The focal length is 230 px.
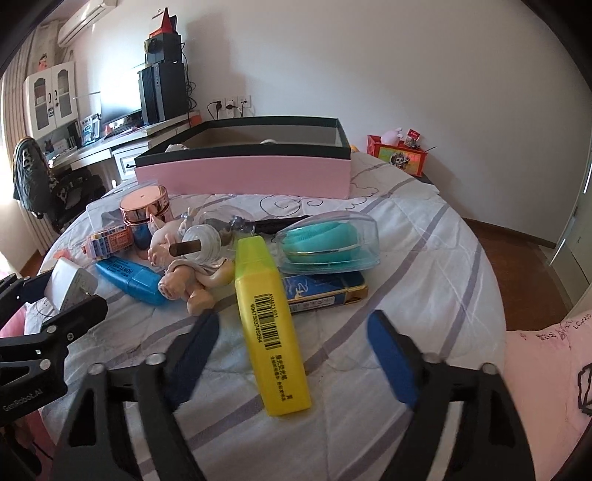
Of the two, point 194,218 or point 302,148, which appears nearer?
point 194,218

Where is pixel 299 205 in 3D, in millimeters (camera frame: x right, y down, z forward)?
(7, -49, 231)

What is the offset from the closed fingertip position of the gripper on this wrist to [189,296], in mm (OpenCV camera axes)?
(-64, -10, 0)

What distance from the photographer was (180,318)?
12.9 cm

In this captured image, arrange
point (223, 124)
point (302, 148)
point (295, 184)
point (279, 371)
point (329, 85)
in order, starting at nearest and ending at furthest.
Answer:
1. point (279, 371)
2. point (302, 148)
3. point (295, 184)
4. point (223, 124)
5. point (329, 85)

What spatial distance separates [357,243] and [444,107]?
1.561 meters

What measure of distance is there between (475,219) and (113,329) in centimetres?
216.1

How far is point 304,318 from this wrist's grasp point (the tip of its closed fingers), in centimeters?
0.8

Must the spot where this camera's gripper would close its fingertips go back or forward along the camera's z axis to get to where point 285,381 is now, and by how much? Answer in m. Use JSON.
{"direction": "back", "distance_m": 0.039}

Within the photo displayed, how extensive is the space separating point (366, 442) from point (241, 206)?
226 millimetres

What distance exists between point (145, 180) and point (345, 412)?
0.331 m

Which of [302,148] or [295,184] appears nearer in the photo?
[302,148]

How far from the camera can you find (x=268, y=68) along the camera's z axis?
101.5 centimetres

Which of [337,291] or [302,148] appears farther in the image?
[302,148]

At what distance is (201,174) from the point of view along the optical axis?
244 mm

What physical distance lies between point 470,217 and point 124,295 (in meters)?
2.090

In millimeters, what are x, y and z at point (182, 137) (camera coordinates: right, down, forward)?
(-197, -209, 339)

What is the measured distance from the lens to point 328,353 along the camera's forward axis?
0.374ft

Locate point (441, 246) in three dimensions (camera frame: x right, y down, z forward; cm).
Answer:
(13.9, -0.7, 17.9)

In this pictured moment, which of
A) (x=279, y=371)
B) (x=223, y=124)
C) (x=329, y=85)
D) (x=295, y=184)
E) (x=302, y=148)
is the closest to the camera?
(x=279, y=371)

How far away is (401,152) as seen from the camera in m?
1.075

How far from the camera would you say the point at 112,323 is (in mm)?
118

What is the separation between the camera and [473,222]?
1.457 m

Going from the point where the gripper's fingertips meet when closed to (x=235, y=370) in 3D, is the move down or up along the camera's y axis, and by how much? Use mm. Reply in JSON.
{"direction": "down", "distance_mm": 25}

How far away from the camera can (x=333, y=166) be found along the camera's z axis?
0.222m

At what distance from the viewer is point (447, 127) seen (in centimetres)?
106.4

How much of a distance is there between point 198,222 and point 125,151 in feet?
4.025
